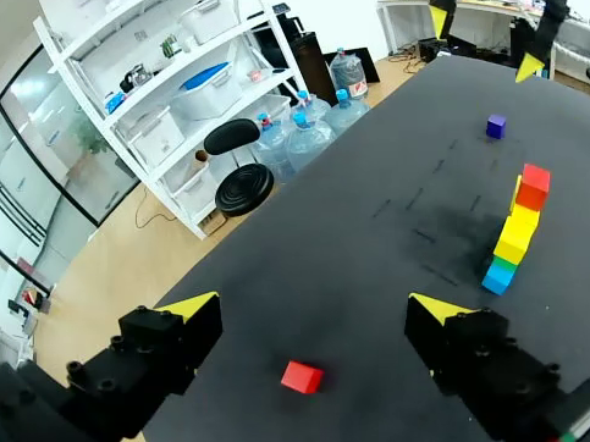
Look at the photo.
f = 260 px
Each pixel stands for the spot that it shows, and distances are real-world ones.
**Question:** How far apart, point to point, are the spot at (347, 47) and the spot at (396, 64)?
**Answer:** 1.9 ft

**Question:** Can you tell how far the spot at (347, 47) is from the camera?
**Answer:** 6.9 ft

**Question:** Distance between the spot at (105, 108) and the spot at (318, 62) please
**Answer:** 4.9 ft

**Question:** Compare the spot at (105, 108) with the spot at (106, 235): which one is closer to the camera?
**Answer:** The spot at (105, 108)

